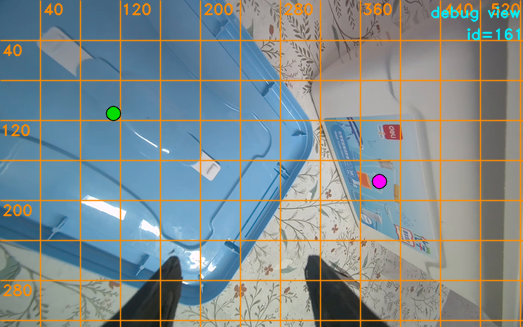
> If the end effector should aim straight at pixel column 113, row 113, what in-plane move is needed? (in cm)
11.0 cm left / 5.3 cm up.
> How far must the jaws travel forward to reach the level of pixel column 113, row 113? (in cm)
Roughly 9.6 cm.
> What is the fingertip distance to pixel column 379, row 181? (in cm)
Roughly 20.7 cm.
